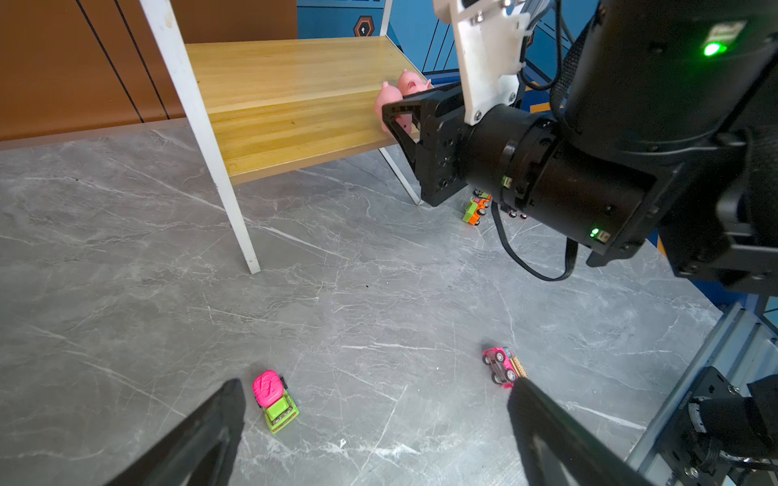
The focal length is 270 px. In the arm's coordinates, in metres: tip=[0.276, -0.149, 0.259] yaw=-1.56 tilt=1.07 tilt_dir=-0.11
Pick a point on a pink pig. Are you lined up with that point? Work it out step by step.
Pink pig: pixel (409, 82)
Spot straight below the gripper: (327, 424)
Gap right in the image ≈ 0.051 m
Gap up in the image ≈ 0.312 m
Image right, in the arm's axes = (cos(yaw), sin(yaw)) = (cos(-1.56), sin(-1.56)) = (0.011, -1.000)
Image up, in the arm's axes = (-sin(yaw), cos(yaw)) = (1.000, 0.011)
Move = gap right × image right + gap up × image up = 0.051 × (0.011, -1.000) + 0.312 × (1.000, 0.011) = (0.313, -0.048) m
Target = tip + move = (0.276, -0.149) + (0.313, -0.048) = (0.589, -0.197) m
Length of the move = √(0.313² + (-0.048)²) = 0.317 m
Lined up (within 0.02 m)? 0.317 ≥ 0.02, so no
